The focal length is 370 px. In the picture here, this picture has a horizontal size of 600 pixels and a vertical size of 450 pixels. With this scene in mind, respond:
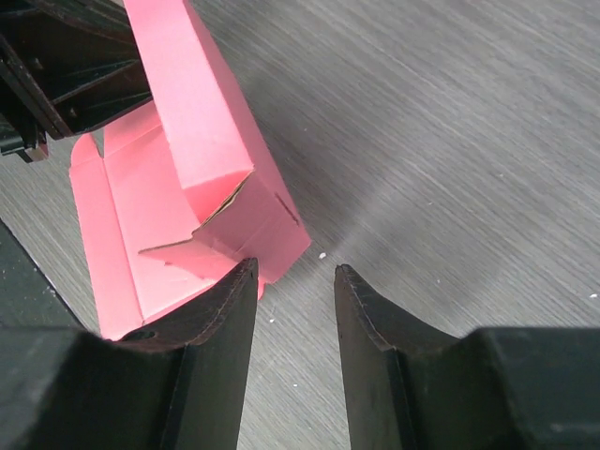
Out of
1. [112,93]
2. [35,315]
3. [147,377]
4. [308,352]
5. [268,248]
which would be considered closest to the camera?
[147,377]

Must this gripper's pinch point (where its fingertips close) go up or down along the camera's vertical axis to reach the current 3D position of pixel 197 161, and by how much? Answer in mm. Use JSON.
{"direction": "up", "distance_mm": 38}

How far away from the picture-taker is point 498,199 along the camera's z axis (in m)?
0.24

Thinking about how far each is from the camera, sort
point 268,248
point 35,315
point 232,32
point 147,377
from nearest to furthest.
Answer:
point 147,377 < point 268,248 < point 232,32 < point 35,315

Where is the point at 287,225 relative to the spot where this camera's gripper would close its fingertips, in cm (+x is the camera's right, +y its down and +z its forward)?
(-0.3, -1.8, 1.4)

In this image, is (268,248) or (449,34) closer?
(268,248)

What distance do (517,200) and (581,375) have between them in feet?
0.79

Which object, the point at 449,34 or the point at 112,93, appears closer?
the point at 112,93

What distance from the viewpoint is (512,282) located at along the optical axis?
23.7 centimetres

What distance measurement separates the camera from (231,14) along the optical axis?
0.30 meters

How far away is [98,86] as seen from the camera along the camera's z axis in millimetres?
188

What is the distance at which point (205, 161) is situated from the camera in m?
0.12

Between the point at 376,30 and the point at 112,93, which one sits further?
the point at 376,30

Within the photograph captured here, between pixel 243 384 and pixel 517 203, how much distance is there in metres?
0.21

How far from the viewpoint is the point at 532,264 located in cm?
23.5

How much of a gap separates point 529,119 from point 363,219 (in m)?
0.13

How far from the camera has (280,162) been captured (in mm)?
281

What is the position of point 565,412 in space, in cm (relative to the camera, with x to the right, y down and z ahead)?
(2.2, 1.6, 3.0)

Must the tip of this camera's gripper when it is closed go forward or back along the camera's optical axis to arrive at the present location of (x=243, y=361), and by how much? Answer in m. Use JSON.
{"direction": "back", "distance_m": 0.036}

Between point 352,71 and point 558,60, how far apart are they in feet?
0.44

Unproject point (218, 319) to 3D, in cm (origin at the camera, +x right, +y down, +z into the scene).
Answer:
(-1.9, 2.2, 8.5)

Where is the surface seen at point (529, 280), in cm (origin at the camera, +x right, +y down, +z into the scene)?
(14.7, 3.6, 23.5)

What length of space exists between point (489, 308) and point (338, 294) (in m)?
0.16

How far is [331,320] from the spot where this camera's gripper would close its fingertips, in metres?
0.13

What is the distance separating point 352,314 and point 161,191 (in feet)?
0.52

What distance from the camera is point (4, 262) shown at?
340mm

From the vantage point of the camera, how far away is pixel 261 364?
0.28m
